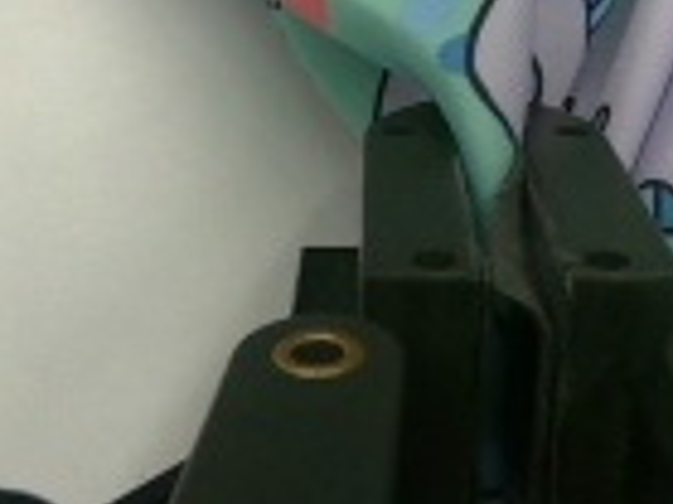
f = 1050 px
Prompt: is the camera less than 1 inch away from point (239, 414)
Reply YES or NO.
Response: NO

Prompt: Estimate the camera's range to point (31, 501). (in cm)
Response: 6.8 centimeters

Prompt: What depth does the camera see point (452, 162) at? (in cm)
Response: 10.0 centimeters

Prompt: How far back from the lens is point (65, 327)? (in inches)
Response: 4.6 inches

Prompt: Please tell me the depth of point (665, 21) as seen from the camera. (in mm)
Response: 118 millimeters

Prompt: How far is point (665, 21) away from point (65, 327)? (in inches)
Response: 3.0 inches

